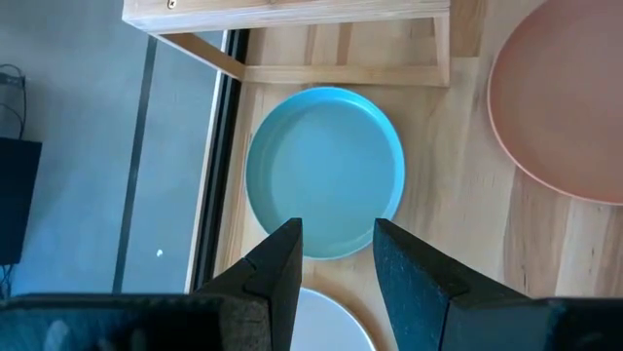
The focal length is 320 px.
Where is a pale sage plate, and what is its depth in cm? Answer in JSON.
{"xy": [324, 171], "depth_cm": 36.0}
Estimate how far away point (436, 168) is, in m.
0.312
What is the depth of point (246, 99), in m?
0.409
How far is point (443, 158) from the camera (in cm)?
31.0
